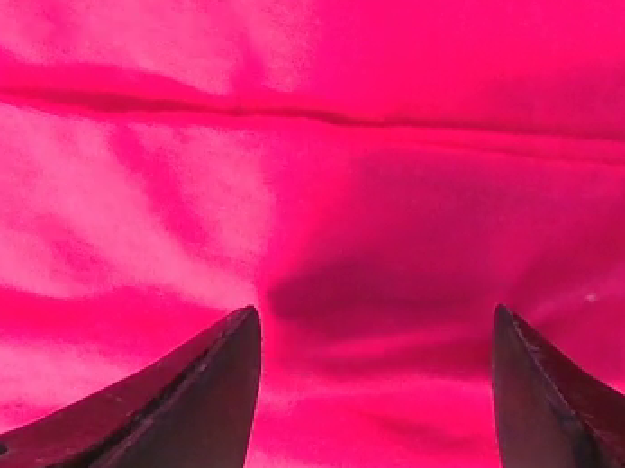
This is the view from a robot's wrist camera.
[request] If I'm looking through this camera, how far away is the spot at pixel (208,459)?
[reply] About 112 mm from the camera.
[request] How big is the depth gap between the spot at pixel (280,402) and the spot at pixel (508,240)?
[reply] 33 mm farther.
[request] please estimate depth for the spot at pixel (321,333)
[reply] I'd say 164 mm.
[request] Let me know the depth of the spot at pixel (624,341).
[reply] I'd say 152 mm.
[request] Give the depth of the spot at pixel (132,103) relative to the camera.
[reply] The camera is 143 mm from the spot at pixel (132,103).
